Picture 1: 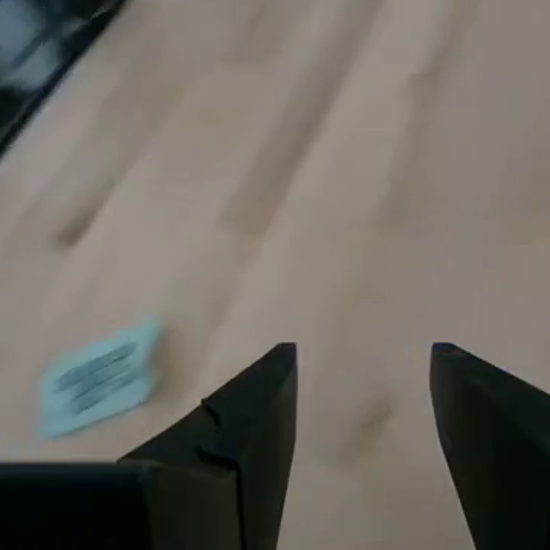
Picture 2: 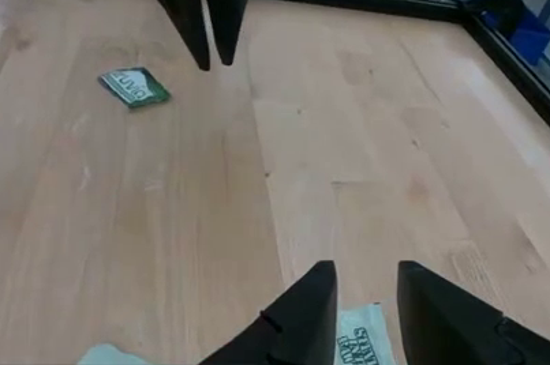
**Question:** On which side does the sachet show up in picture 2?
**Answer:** Right

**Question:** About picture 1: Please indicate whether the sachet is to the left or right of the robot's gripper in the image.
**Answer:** Left

